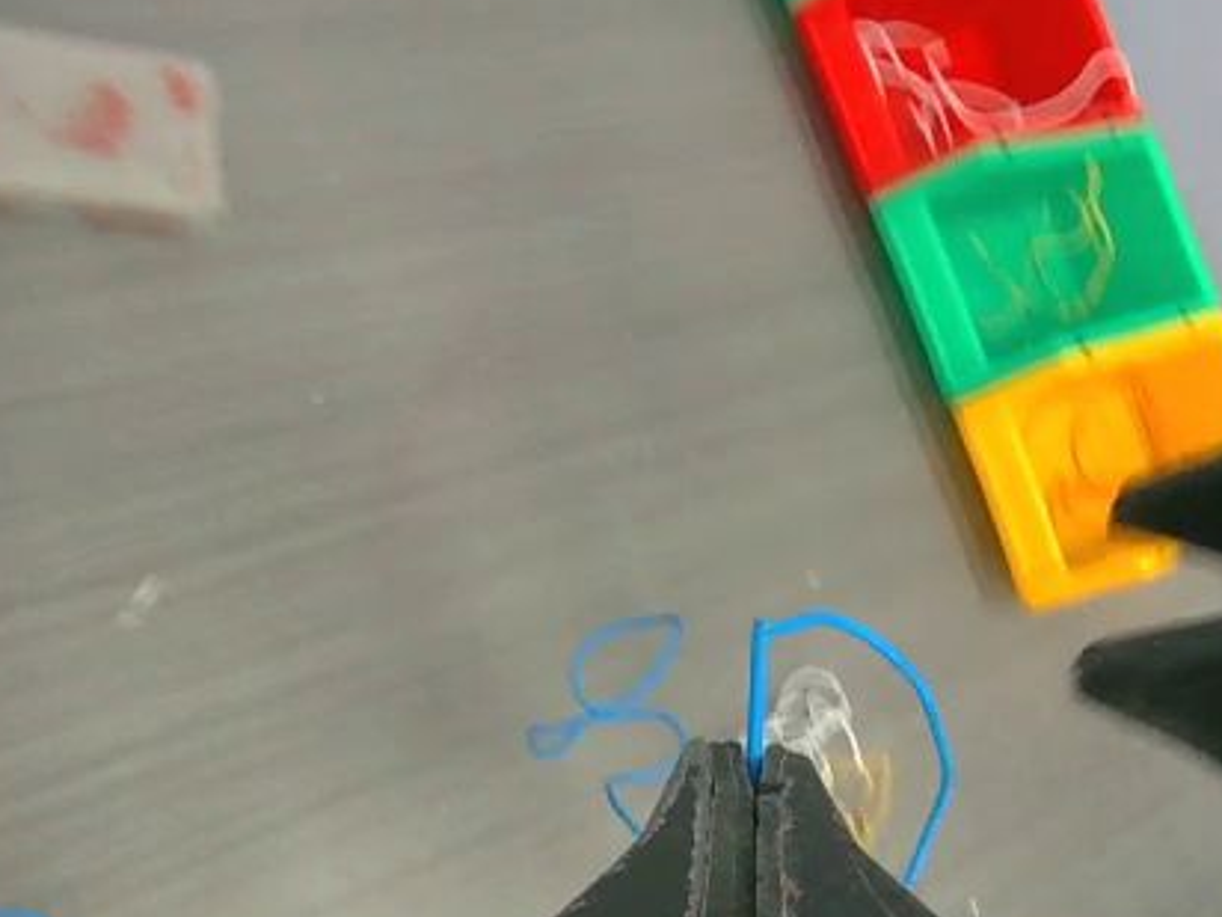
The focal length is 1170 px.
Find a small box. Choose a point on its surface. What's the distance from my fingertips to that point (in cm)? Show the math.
Where the fingertips would meet: at (750, 766), depth: about 14.9 cm
Small box: at (13, 120), depth: about 44.5 cm
Forward = object depth - fingertip depth = 44.5 - 14.9 = 29.6 cm
Right of the fingertips: about -29.2 cm
Down from the fingertips: about -21.3 cm
Total distance = sqrt(forward^2 + right^2 + down^2) = sqrt(29.6^2 + (-29.2)^2 + (-21.3)^2) = 46.7 cm
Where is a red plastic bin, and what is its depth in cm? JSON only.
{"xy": [947, 51], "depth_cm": 69.7}
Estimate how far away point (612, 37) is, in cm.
61.5
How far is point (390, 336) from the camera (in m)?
0.526
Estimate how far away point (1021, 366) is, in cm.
62.0
